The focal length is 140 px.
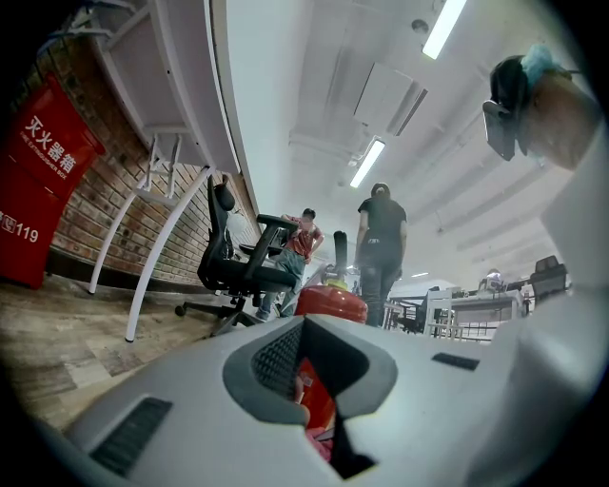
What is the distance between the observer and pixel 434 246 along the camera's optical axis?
12.773 feet

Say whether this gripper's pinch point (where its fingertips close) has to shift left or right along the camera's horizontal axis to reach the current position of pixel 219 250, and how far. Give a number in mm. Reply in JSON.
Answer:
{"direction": "left", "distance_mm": 484}

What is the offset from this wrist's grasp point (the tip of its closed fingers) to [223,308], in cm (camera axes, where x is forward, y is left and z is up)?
(67.0, 51.0, -35.5)

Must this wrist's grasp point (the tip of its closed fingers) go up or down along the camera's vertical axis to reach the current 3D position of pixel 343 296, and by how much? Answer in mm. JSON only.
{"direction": "down", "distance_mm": 28}

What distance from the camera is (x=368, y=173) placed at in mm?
2759

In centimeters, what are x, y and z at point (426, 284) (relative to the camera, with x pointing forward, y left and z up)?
(464.8, -492.5, -169.2)

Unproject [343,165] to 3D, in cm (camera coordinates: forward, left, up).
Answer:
(275.0, -81.3, 163.6)

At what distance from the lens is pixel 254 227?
8.416ft

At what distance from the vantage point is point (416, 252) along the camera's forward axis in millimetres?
4448

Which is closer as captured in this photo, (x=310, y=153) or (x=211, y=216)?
(x=211, y=216)

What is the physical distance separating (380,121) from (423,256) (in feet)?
16.293

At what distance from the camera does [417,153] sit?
198.8 centimetres

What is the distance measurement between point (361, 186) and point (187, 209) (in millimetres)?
3304

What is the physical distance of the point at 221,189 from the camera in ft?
2.975

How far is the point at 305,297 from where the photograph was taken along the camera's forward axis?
0.221 m

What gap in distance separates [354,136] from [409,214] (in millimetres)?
2543

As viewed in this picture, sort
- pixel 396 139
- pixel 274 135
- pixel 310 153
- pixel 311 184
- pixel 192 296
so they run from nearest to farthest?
pixel 192 296 → pixel 274 135 → pixel 396 139 → pixel 310 153 → pixel 311 184

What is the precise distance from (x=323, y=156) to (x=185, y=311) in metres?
3.194

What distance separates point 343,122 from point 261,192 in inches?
72.71

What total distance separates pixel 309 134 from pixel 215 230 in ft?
8.561

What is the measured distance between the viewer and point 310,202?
4059mm

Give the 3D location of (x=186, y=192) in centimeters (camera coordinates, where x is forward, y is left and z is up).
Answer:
(41.9, 42.6, 18.2)

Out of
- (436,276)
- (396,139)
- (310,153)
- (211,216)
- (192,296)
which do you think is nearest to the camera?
(211,216)

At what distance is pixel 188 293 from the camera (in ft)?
3.876

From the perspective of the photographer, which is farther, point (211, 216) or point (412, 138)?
point (412, 138)

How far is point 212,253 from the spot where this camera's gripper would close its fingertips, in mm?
743
